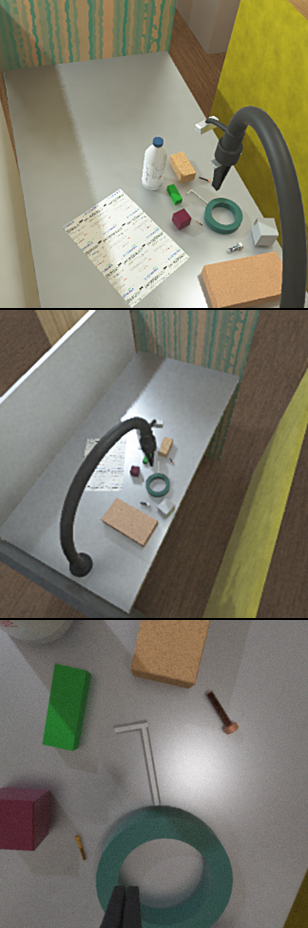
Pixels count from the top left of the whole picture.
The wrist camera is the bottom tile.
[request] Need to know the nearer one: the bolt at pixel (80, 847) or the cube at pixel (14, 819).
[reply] I'd say the cube.
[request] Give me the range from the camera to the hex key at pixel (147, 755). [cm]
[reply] 26.0 cm, roughly.
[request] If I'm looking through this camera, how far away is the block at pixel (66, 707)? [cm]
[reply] About 23.7 cm from the camera.
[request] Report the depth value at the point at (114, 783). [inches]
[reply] Depth: 10.6 in.
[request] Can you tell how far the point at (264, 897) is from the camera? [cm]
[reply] The point at (264, 897) sits about 29.1 cm away.
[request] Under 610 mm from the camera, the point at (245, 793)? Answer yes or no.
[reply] Yes
